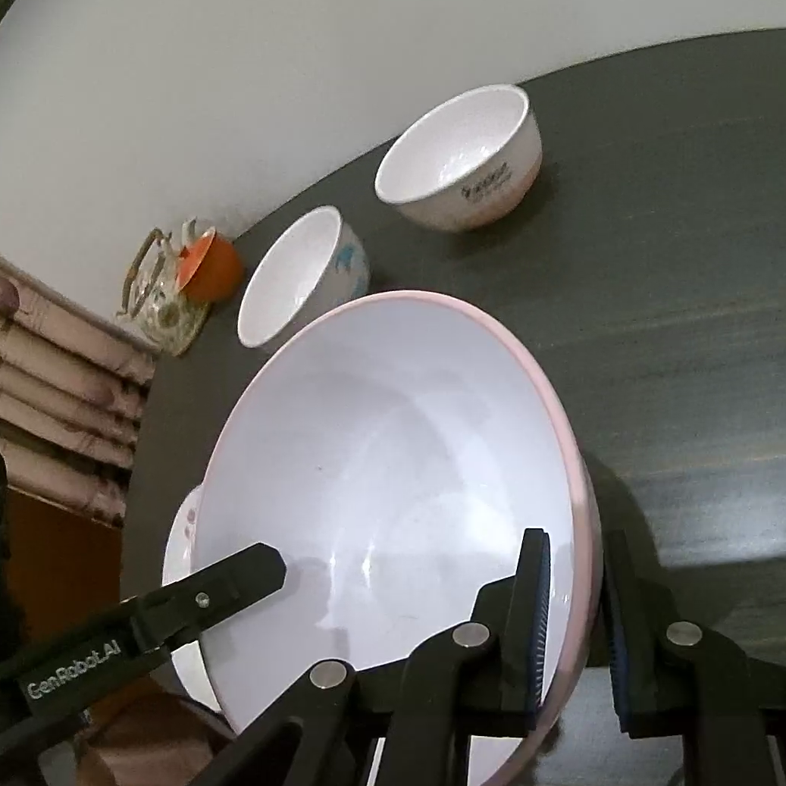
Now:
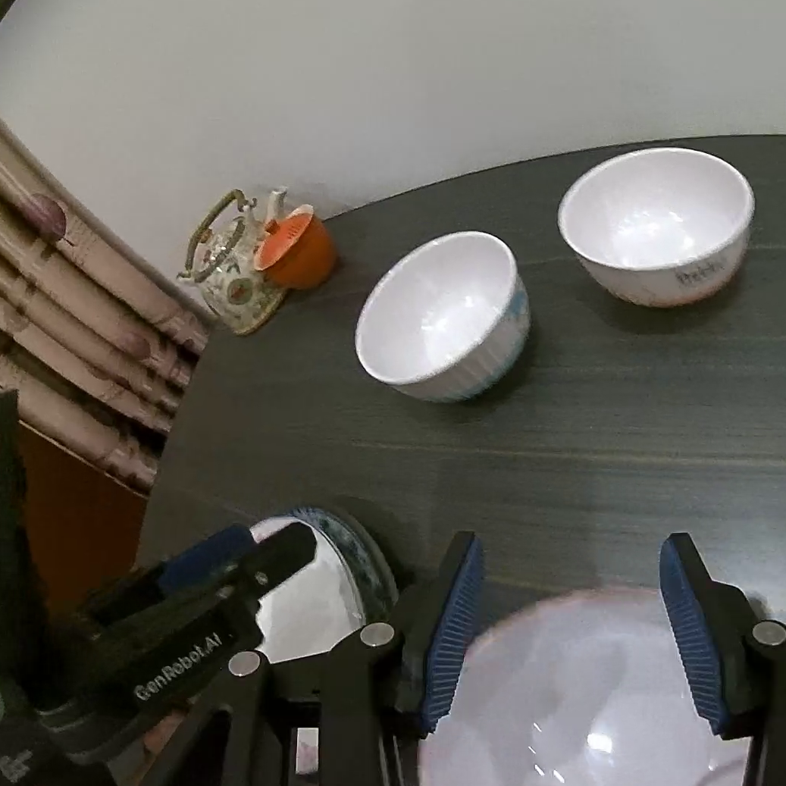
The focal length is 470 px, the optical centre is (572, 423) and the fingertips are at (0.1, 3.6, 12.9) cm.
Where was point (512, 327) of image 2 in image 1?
[345, 276]
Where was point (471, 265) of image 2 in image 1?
[324, 237]
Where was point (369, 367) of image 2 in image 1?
[244, 339]
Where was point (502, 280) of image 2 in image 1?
[333, 240]
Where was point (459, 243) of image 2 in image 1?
[311, 221]
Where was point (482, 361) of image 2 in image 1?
[320, 308]
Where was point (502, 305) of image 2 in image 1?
[329, 259]
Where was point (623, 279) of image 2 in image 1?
[421, 209]
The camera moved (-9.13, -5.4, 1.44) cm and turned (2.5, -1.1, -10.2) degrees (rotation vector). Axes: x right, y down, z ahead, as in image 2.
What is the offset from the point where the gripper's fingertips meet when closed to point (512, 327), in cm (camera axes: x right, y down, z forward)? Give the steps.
In image 1: (345, 276)
Lens distortion: too large to triangulate
Depth: about 26.6 cm
Right of the camera = (x - centre x) * depth / focal length = (512 - 572) * 26.6 / 470 = -3.4 cm
Down from the camera = (y - centre y) * depth / focal length = (327 - 423) * 26.6 / 470 = -5.4 cm
From the fingertips = (right, down, depth) - fingertips = (-3.4, -5.4, 26.6) - (0.1, 3.6, 12.9) = (-3.5, -9.0, 13.7) cm
Between the fingers? no
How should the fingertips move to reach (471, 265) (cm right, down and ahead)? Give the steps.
In image 1: (324, 237)
Lens distortion: too large to triangulate
Depth: about 29.9 cm
Right of the camera: about -6.8 cm
Down from the camera: about -10.6 cm
From the fingertips = (right, down, depth) - fingertips = (-6.8, -10.6, 29.9) - (0.1, 3.6, 12.9) = (-6.9, -14.2, 17.0) cm
Between the fingers? no
